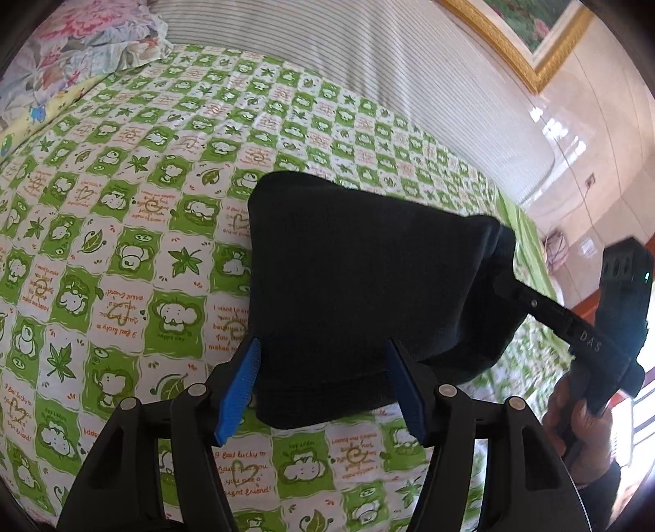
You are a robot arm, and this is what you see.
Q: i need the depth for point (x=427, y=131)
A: 19.7 in.
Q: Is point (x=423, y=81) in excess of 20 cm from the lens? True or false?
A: True.
